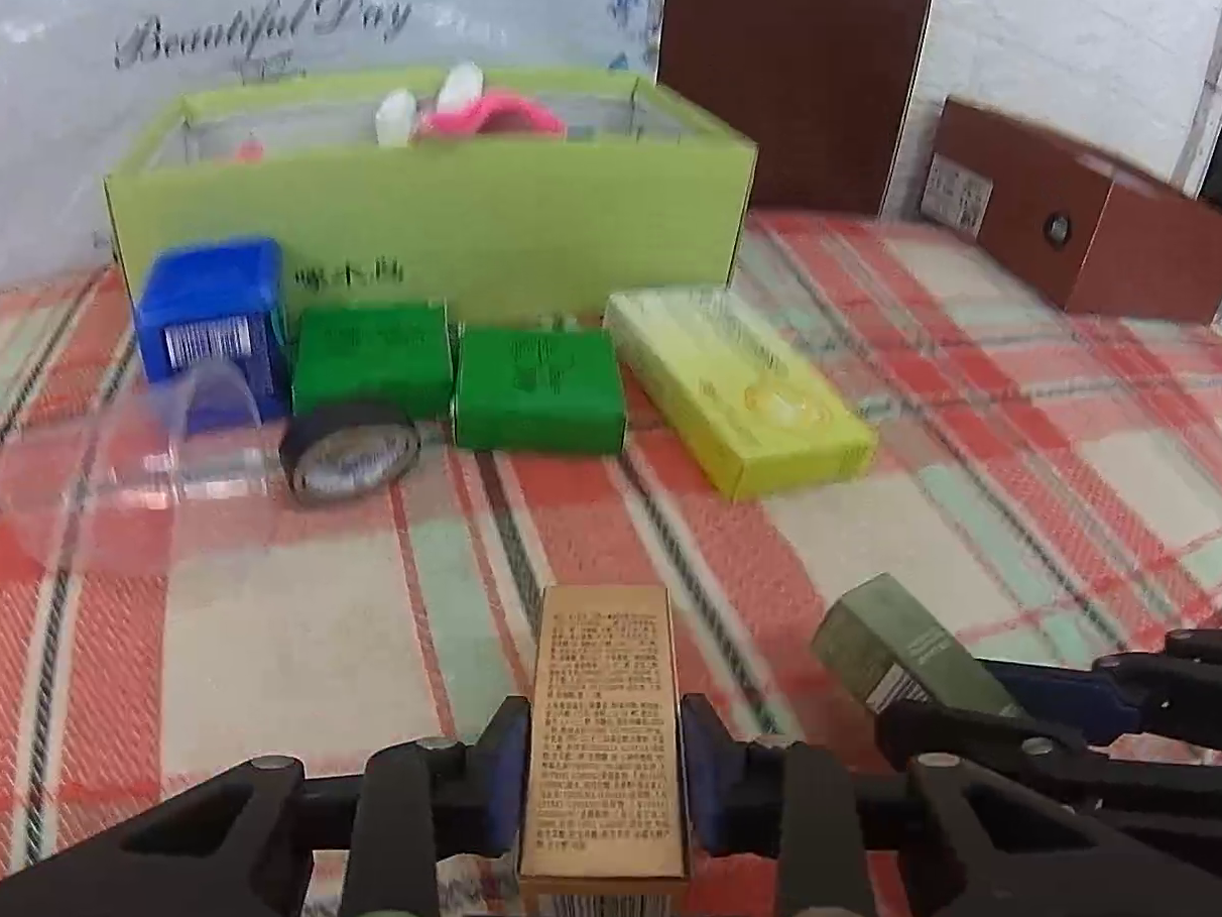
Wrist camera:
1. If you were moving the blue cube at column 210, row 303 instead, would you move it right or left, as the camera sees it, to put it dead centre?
Right.
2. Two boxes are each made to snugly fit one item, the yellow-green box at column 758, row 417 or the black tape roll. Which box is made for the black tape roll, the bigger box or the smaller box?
The smaller box.
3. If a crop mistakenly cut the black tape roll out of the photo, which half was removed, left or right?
Left.
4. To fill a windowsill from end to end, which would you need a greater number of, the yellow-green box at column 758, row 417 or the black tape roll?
The black tape roll.
